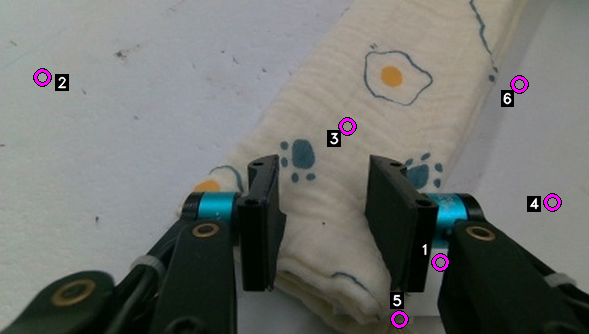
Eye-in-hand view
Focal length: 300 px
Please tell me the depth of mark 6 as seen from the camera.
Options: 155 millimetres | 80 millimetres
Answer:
155 millimetres
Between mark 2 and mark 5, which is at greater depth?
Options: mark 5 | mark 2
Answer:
mark 2
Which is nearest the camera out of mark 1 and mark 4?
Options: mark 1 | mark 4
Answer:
mark 1
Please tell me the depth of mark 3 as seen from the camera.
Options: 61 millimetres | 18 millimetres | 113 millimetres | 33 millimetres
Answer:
113 millimetres
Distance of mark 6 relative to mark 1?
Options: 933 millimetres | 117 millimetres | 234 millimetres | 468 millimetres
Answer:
117 millimetres
